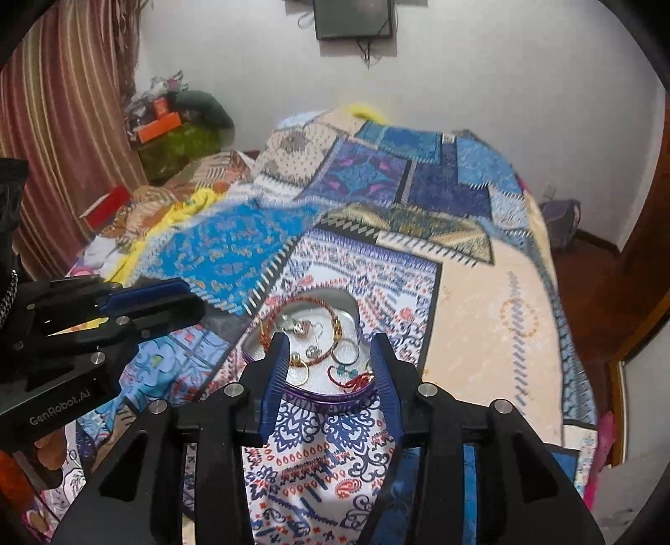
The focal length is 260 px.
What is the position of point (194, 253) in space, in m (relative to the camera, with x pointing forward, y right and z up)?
(0.320, -0.179, 0.032)

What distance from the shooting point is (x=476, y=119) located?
1020 millimetres

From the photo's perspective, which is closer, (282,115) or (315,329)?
(315,329)

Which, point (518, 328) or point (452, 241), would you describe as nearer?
point (518, 328)

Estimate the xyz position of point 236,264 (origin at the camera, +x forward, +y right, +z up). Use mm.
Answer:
(311, -112, 16)

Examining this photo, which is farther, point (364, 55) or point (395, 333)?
point (364, 55)

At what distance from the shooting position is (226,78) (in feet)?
4.072

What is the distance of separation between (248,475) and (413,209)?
467 millimetres

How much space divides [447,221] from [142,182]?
1967mm

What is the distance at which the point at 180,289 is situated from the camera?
14.0cm

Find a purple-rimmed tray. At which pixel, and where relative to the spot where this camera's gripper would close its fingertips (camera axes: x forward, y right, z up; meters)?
(335, 398), offset (0.026, 0.005, -0.042)

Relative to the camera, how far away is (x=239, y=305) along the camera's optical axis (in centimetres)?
26.0

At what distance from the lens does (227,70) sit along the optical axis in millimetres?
1192

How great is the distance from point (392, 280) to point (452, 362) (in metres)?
0.108

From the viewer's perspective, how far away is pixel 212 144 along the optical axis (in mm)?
1519

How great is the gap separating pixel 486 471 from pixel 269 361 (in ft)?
0.286

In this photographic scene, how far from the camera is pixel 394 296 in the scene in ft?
0.841

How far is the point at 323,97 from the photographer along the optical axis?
4.025ft

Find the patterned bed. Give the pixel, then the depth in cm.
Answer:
[482, 293], 25.3 cm
